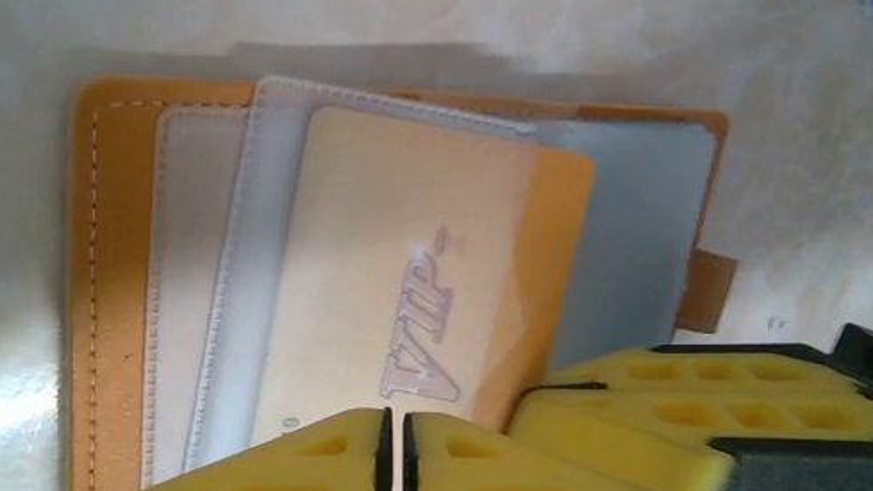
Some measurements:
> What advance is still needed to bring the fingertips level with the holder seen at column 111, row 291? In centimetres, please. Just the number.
2.2
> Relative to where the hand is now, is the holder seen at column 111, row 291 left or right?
left
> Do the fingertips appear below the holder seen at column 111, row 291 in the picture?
yes
